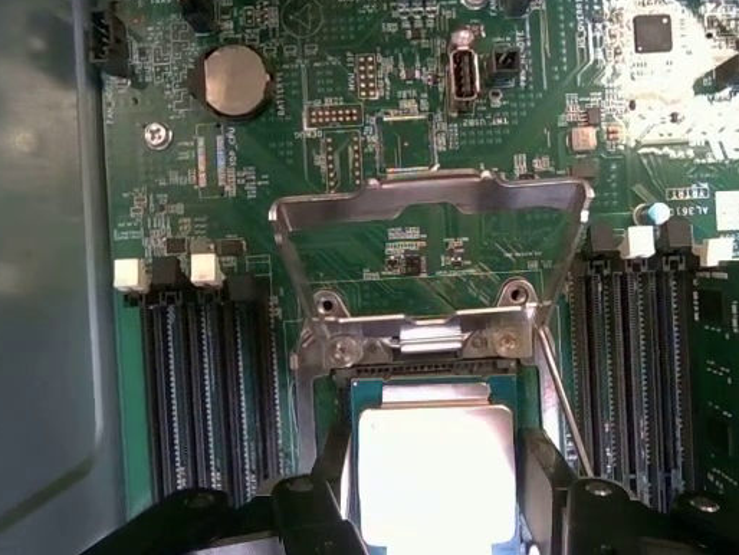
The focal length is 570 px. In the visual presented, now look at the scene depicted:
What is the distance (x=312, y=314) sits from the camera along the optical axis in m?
0.17

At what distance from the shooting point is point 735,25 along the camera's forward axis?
0.16 m

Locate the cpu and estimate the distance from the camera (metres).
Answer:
[436, 478], 0.136 metres

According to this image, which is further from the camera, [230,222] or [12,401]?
[230,222]

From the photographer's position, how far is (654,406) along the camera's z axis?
0.523 feet

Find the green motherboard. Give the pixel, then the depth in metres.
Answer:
(367,59), 0.164 metres

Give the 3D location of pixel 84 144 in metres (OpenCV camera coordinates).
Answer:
(-0.081, -0.038, 0.163)

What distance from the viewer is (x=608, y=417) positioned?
0.529 feet

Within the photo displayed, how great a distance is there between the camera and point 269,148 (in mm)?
167

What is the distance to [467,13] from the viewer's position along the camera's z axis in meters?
0.16

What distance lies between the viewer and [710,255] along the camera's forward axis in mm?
142

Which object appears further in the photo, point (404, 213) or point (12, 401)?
point (404, 213)

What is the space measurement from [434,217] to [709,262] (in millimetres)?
74

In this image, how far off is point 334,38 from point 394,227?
5.9 cm

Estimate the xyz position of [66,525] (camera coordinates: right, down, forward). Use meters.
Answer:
(-0.077, 0.063, 0.147)

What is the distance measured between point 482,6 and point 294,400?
128 millimetres

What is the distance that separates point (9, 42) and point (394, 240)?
10.7 cm

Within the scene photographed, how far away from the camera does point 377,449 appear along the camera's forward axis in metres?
0.14

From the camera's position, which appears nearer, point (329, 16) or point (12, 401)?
point (12, 401)
